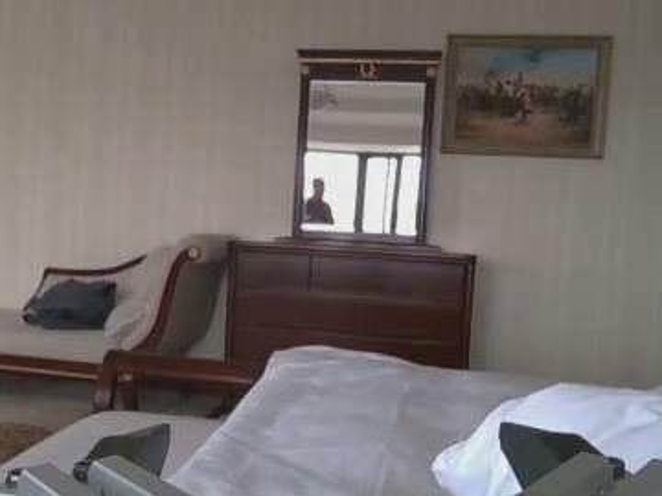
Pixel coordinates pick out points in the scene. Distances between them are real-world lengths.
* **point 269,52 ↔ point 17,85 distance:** 1.5 meters
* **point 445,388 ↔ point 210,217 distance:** 2.6 meters
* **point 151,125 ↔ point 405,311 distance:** 1.8 meters
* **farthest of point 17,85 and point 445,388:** point 17,85
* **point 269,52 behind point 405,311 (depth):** 0.5 meters
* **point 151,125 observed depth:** 4.0 meters
